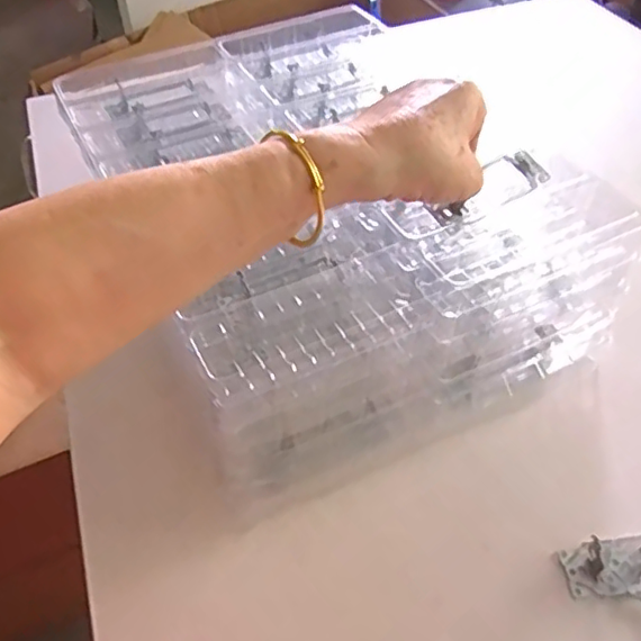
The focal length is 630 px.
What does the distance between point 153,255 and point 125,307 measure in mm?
32

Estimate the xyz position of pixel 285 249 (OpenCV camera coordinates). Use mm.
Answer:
(-27, -53, 475)

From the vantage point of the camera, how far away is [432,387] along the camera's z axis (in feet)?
1.558

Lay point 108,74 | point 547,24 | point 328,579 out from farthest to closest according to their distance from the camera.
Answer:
point 547,24, point 108,74, point 328,579

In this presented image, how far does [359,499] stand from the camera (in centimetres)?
47.1

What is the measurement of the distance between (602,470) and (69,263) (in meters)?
0.414

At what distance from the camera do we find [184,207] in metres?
0.322

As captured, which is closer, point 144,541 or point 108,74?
point 144,541

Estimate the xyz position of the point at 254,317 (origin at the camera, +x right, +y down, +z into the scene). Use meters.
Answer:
(-0.045, -0.002, 0.430)

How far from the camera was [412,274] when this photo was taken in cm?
46.2

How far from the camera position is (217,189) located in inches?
12.85

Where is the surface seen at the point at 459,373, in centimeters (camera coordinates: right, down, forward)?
(10.4, 4.0, 48.3)

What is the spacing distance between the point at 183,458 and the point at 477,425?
0.236 meters

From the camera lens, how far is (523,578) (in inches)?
17.14

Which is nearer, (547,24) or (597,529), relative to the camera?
(597,529)

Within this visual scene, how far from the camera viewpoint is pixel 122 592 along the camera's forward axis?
0.430 meters

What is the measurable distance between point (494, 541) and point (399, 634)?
97mm

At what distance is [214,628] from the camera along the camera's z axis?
41.8 centimetres

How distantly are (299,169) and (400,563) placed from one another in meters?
0.279

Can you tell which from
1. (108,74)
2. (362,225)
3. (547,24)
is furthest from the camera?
(547,24)

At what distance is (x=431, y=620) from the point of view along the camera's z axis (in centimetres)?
41.3

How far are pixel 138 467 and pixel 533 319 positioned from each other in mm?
327
